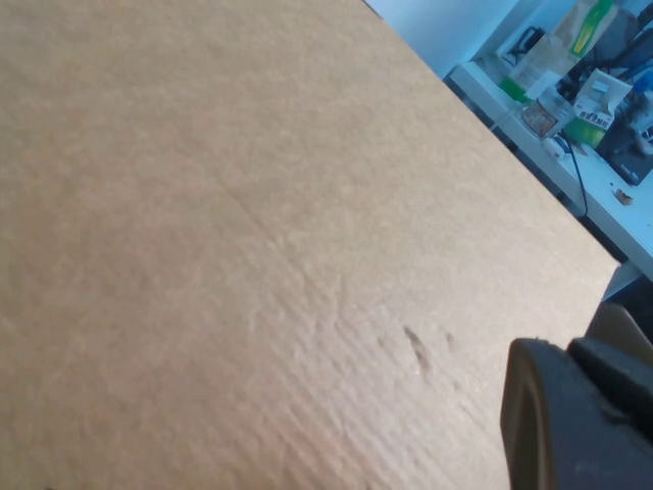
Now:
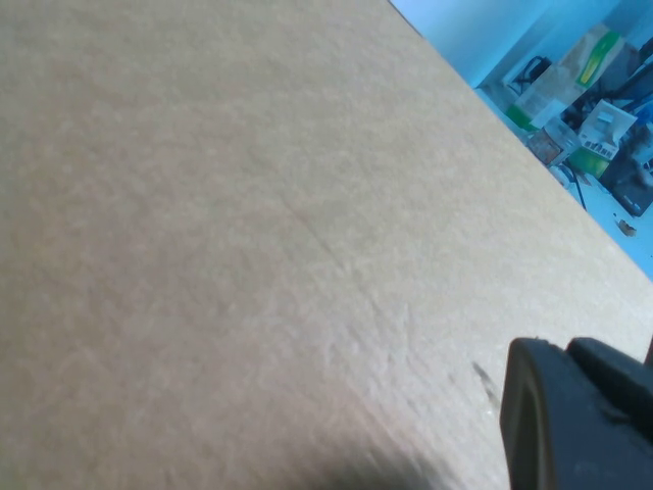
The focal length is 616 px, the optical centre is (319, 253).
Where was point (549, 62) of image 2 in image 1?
[542, 32]
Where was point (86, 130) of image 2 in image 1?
[15, 117]
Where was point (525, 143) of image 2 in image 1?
[520, 115]
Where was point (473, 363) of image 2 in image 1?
[405, 328]
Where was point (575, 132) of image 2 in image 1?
[570, 102]
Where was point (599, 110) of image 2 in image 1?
[594, 80]
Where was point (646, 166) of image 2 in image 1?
[645, 135]
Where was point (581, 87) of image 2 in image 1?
[574, 57]
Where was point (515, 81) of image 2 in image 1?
[510, 52]
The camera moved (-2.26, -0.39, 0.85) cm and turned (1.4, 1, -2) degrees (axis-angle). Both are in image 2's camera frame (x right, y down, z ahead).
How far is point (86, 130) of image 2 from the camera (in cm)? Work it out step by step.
In image 1: (15, 117)
Lens distortion: small
With the camera's turn undone = (15, 117) rotated by (-1.4, -1, 2) degrees = (8, 121)
Shift in x = 8 − 86 = -78 px
Pixels from centre = 8 − 319 = -311 px
Depth = (focal length × move right − pixels from centre × move ahead) ÷ shift = (616 × (-2.26) − (-311) × 0.85) ÷ (-78) = (-1392.16 − (-264.35)) ÷ (-78) = -1127.81 ÷ (-78) = 14.5 cm
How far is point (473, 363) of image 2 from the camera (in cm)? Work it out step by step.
In image 1: (405, 328)
Lens distortion: small
With the camera's turn undone = (405, 328) rotated by (-1.4, -1, 2) degrees = (391, 346)
Shift in x = 391 − 473 = -82 px
Pixels from centre = 391 − 319 = 72 px
Depth = (focal length × move right − pixels from centre × move ahead) ÷ shift = (616 × (-2.26) − 72 × 0.85) ÷ (-82) = (-1392.16 − 61.2) ÷ (-82) = -1453.36 ÷ (-82) = 17.7 cm
